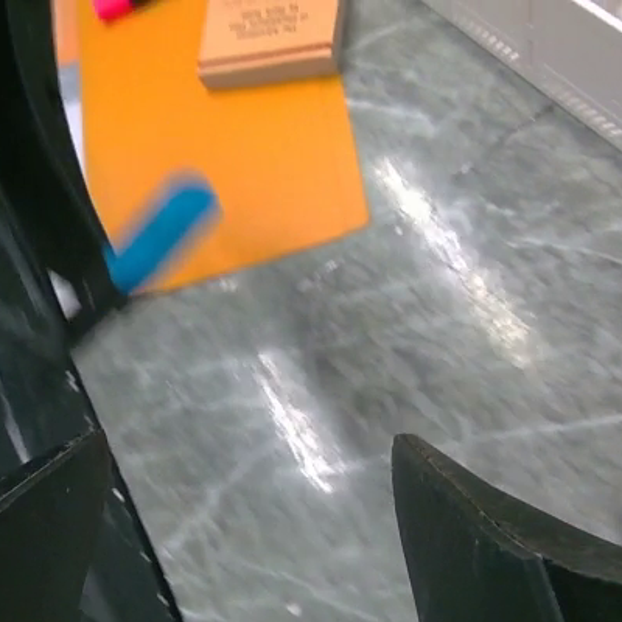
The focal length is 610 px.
If your eyes travel down the frame, which of the orange folder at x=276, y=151 or the tan book is the final one they meet?
Answer: the orange folder
If this photo were flipped upside down, would the tan book appear below the orange folder?
Answer: yes
